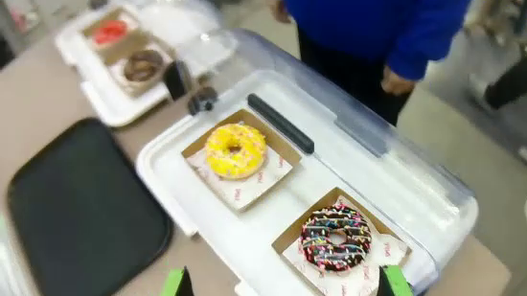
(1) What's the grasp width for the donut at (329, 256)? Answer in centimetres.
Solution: about 9 cm
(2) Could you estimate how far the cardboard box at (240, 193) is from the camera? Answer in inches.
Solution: about 20 in
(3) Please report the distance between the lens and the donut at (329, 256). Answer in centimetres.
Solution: about 43 cm
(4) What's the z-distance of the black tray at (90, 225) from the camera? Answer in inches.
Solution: about 19 in
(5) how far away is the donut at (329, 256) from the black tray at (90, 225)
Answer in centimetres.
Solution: about 38 cm
